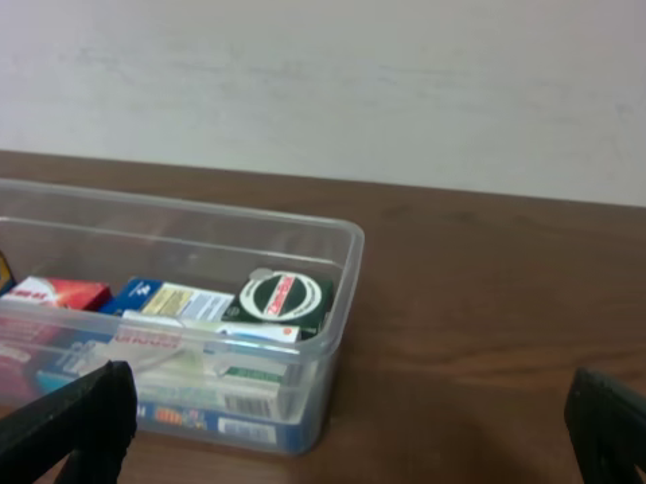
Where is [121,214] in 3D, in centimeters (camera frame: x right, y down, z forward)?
(-15.4, -2.1, 34.5)

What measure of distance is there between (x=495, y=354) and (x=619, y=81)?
0.41 metres

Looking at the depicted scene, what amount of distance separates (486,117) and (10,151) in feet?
2.32

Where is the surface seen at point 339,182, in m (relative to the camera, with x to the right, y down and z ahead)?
(0.025, -0.084, 0.615)

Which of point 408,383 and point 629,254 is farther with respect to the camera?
point 629,254

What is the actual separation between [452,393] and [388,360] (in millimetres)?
52

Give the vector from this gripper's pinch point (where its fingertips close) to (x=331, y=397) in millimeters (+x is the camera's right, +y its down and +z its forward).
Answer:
(1, 72, 205)

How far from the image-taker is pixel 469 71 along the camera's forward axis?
53.0cm

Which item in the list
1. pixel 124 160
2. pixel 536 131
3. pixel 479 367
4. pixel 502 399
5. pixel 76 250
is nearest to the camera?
pixel 502 399

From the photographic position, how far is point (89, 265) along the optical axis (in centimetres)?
37.8

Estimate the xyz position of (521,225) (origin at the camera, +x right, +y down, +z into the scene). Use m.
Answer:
(0.240, -0.020, 0.513)

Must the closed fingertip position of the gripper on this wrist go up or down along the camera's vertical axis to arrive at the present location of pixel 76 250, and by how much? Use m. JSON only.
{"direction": "up", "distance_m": 0.027}

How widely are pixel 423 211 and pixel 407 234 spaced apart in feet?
0.22

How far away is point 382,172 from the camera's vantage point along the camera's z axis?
0.61m

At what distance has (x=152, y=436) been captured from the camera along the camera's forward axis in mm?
275

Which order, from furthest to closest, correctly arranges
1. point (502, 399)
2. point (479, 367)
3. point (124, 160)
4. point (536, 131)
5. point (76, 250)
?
point (124, 160)
point (536, 131)
point (76, 250)
point (479, 367)
point (502, 399)

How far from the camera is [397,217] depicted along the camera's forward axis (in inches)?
20.60

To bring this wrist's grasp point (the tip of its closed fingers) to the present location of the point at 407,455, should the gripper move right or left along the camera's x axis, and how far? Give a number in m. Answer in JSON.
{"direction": "right", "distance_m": 0.046}

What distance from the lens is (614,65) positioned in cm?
50.1

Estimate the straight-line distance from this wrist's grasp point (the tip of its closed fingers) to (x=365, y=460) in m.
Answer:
0.19

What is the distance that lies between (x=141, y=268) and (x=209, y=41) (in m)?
0.33

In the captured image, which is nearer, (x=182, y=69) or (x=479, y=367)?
(x=479, y=367)

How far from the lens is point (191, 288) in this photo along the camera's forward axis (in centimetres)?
34.1

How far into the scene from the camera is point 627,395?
0.07 metres

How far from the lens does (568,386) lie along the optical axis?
1.001 ft

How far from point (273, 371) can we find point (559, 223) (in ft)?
1.43
